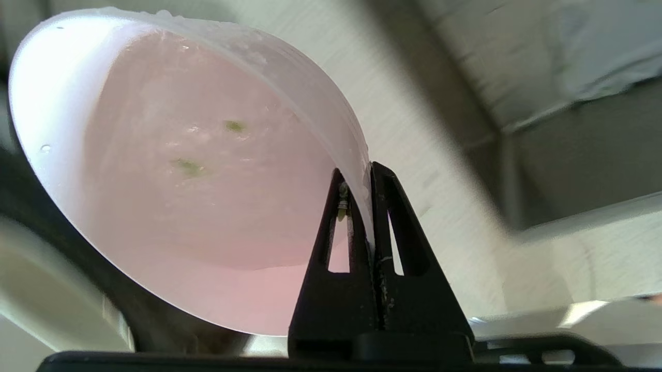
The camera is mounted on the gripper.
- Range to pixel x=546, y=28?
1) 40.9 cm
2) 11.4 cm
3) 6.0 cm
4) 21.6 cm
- 1)
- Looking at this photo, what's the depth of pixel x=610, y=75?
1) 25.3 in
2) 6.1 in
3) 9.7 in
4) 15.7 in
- 4)
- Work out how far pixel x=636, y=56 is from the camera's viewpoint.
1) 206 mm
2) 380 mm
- 2)
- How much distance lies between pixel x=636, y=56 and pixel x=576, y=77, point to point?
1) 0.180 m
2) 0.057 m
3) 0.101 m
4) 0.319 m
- 2)
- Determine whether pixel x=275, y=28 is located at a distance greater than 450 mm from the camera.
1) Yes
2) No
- 2)
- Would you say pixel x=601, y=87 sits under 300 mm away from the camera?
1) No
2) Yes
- 1)
